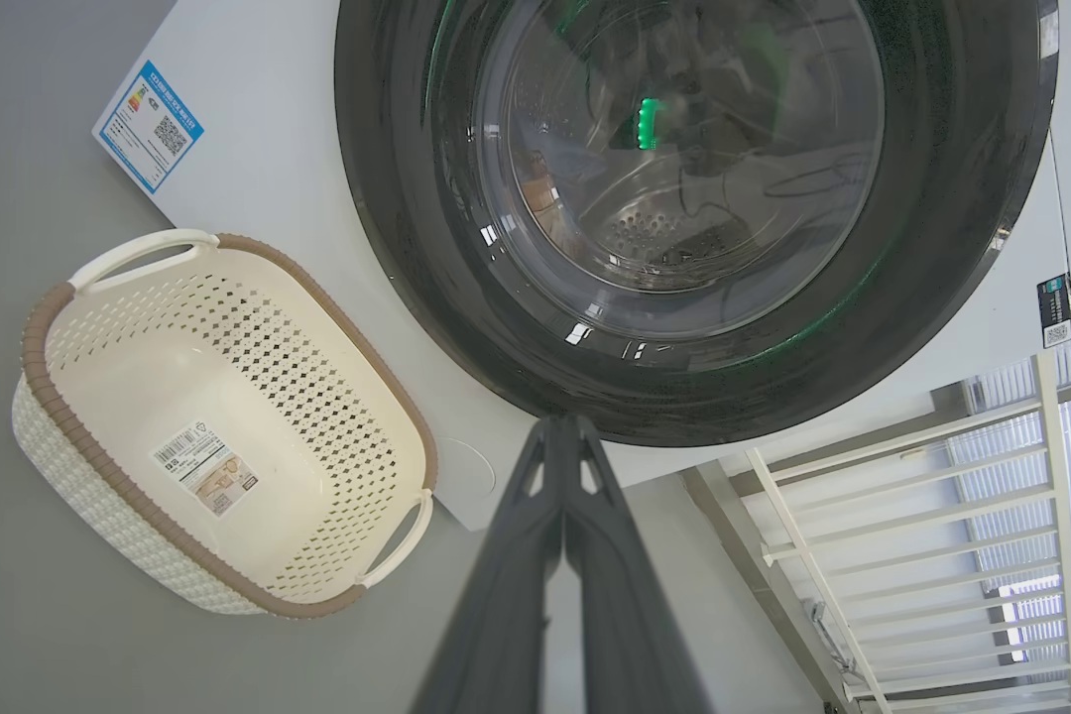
the basket width (real): 11.0 inches
